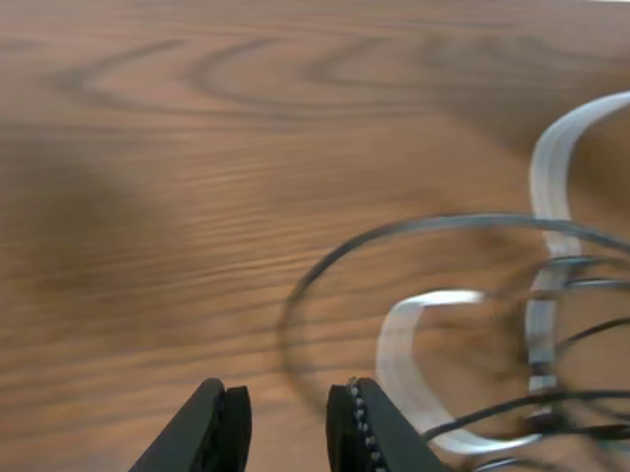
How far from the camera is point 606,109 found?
593mm

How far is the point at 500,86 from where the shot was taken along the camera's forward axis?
0.54 metres

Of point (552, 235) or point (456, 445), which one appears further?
point (552, 235)

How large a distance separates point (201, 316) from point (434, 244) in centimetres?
19.2

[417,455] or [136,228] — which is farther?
[136,228]

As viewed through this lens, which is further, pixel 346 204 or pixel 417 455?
pixel 346 204

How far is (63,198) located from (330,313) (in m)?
0.19

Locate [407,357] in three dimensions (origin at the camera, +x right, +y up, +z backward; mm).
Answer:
(62, -82, -355)

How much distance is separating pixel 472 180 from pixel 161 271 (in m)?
0.28

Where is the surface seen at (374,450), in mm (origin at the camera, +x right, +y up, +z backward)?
(8, -29, -71)

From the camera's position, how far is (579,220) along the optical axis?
48.7cm

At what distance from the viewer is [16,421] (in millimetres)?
253

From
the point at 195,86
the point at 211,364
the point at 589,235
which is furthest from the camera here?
the point at 589,235

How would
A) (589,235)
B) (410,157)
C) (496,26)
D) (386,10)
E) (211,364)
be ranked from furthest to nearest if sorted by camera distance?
(496,26) > (386,10) > (589,235) > (410,157) > (211,364)

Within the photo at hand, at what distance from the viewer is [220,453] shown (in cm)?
8.5

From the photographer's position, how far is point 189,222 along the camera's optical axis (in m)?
0.34

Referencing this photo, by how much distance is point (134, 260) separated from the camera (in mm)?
312

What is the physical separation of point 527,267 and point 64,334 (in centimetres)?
35.0

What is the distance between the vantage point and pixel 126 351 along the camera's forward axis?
11.34 inches

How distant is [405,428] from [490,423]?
31.7cm

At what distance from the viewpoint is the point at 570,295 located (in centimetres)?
43.8

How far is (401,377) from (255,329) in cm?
10.2

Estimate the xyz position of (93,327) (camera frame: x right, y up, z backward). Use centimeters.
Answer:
(-12.5, -5.2, -28.6)
